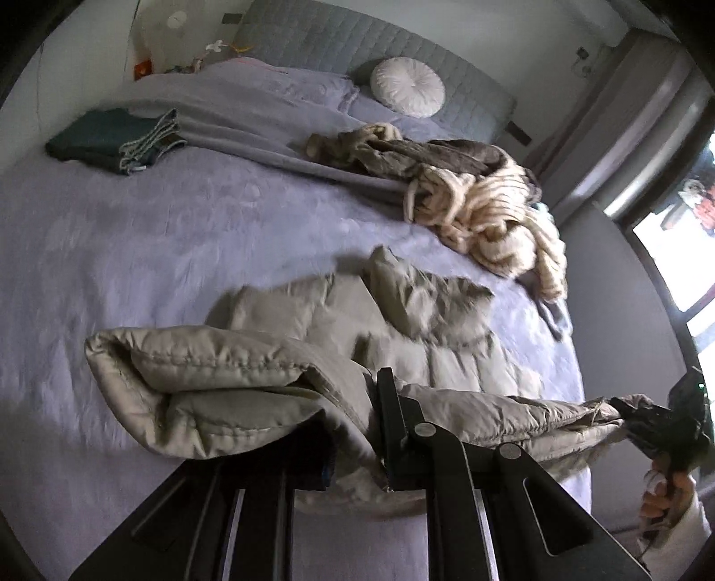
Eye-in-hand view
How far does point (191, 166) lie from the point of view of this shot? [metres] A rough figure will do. 0.45
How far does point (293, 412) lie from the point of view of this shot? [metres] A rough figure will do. 0.07
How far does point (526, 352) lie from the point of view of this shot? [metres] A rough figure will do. 0.54
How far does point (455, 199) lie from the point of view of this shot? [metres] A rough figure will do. 0.52
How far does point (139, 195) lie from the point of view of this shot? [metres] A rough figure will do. 0.35
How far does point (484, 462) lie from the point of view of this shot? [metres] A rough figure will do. 0.07
